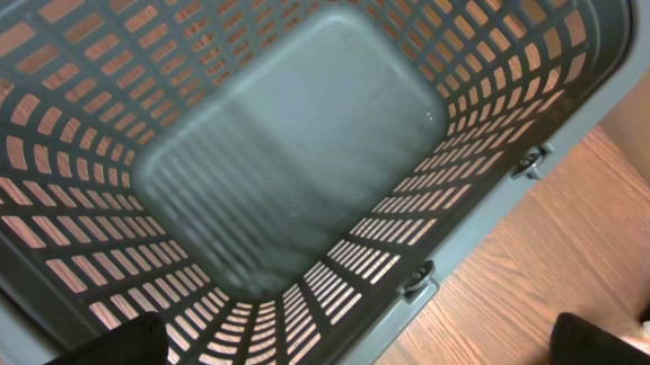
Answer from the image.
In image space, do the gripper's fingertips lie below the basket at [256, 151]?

Yes.

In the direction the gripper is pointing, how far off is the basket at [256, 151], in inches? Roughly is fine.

Roughly 14 in.

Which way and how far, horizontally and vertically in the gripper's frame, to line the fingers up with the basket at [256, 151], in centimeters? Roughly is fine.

It's 12 cm left and 7 cm down in the gripper's frame.

